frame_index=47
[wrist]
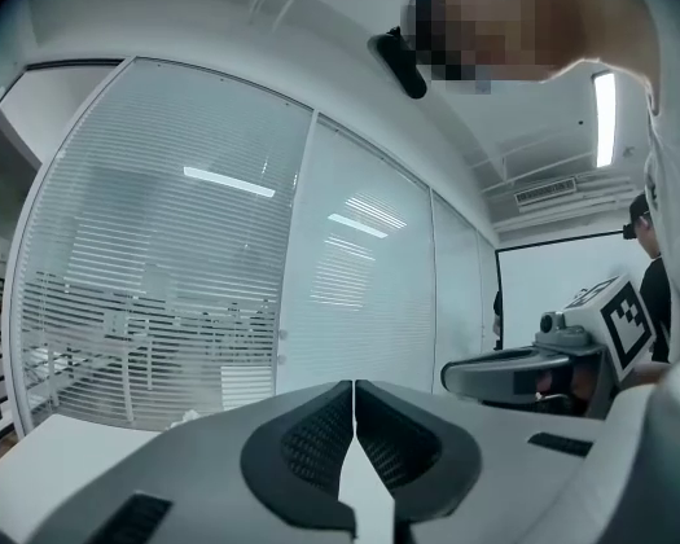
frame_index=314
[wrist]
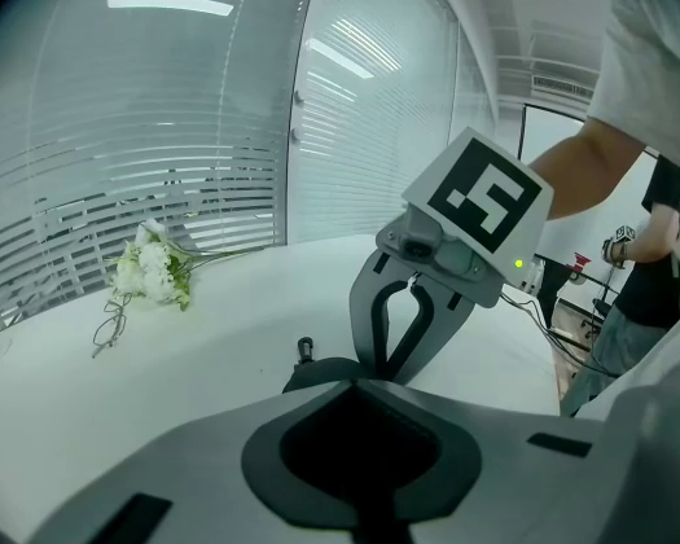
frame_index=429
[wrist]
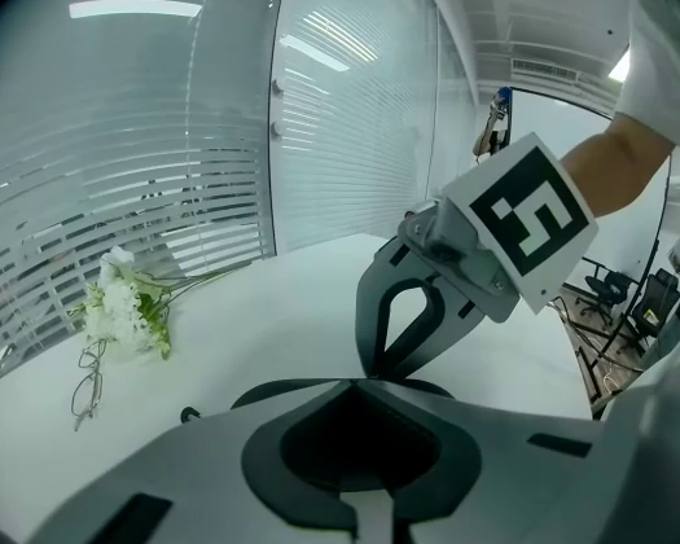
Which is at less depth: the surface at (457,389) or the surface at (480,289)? The surface at (480,289).
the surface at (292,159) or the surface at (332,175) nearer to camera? The surface at (292,159).
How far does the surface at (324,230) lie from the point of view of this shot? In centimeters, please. About 57.8 cm.
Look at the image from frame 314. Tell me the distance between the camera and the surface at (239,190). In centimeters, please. About 40.2 cm.
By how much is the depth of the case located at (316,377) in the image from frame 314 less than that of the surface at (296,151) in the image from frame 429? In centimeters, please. 29.4 cm.
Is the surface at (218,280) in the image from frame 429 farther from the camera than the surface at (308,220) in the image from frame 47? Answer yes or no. No.
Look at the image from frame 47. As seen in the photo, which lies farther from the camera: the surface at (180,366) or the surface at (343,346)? The surface at (343,346).
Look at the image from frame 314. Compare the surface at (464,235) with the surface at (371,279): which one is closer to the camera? The surface at (464,235).
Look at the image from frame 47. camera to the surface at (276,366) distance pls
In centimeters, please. About 67.4 cm.
